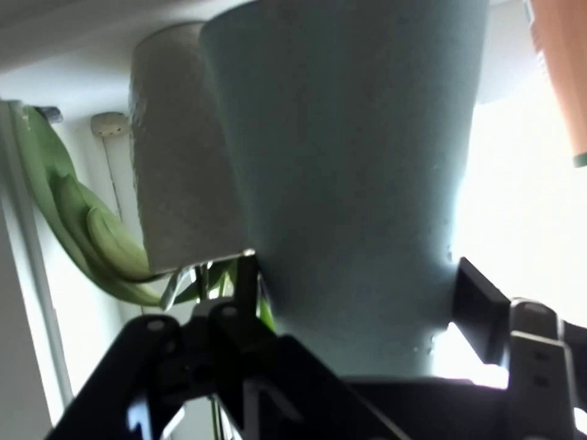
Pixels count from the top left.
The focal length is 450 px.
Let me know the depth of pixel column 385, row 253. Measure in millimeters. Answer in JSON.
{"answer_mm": 126}
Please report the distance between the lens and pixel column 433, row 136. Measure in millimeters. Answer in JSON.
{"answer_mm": 115}
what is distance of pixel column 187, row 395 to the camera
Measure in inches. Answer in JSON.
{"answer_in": 4.5}
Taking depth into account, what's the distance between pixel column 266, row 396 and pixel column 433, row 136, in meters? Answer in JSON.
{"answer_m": 0.074}
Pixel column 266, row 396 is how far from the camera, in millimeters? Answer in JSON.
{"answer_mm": 95}
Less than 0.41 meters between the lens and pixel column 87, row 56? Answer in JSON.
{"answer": true}
